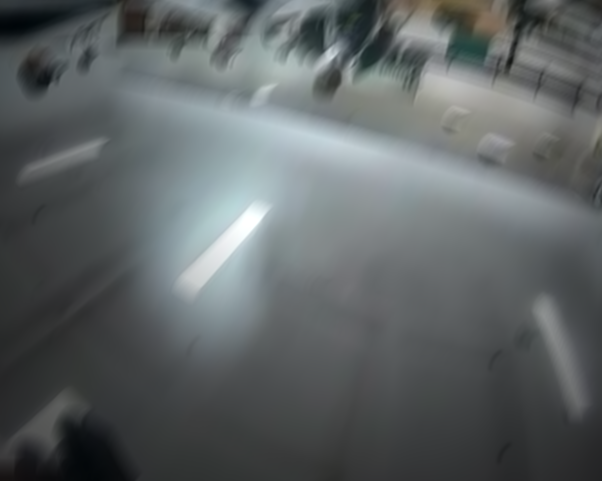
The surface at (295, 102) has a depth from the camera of 5.93 m.
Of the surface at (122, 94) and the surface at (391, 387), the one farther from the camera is the surface at (122, 94).
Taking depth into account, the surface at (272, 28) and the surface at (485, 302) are 4.44 m apart.
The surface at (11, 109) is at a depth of 2.61 m.
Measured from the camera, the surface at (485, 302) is 3.70 m away.
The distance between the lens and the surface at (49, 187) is 3.08 m.
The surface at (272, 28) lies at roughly 2.28 m from the camera.
